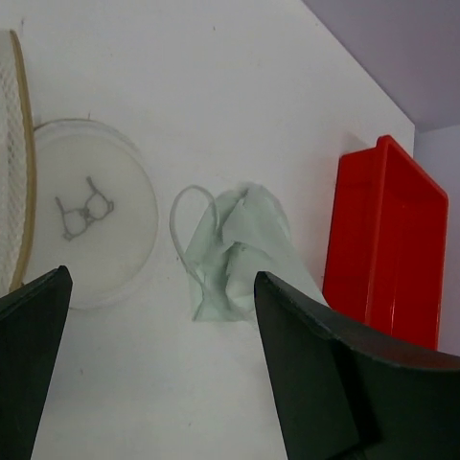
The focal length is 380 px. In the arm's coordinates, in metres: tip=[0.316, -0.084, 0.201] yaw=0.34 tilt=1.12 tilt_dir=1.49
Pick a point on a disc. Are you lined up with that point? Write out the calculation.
Disc: at (96, 225)
Going straight down, the gripper lands at: (15, 268)
Offset right in the picture ≈ 0.066 m
Offset up in the picture ≈ 0.039 m
Picture right, in the arm's axes = (cos(yaw), sin(yaw)) = (cos(0.34), sin(0.34)) = (0.943, 0.333)
Picture up, in the arm's axes = (-sin(yaw), cos(yaw)) = (-0.333, 0.943)
Move = offset right * picture right + offset up * picture up = 0.066 * (0.943, 0.333) + 0.039 * (-0.333, 0.943) = (0.049, 0.059) m
Target = tip + move = (0.316, -0.084) + (0.049, 0.059) = (0.365, -0.025) m
Length of the move = sqrt(0.049^2 + 0.059^2) = 0.077 m
Lined up (within 0.02 m)? 0.077 >= 0.02, so no
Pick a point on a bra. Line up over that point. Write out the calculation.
Bra: at (240, 251)
Going straight down, the gripper lands at: (15, 268)
Offset right in the picture ≈ 0.258 m
Offset up in the picture ≈ 0.021 m
Picture right, in the arm's axes = (cos(yaw), sin(yaw)) = (cos(0.34), sin(0.34)) = (0.943, 0.333)
Picture up, in the arm's axes = (-sin(yaw), cos(yaw)) = (-0.333, 0.943)
Move = offset right * picture right + offset up * picture up = 0.258 * (0.943, 0.333) + 0.021 * (-0.333, 0.943) = (0.236, 0.106) m
Target = tip + move = (0.316, -0.084) + (0.236, 0.106) = (0.552, 0.022) m
Length of the move = sqrt(0.236^2 + 0.106^2) = 0.259 m
Lined up to begin with (within 0.02 m)? 0.259 >= 0.02, so no
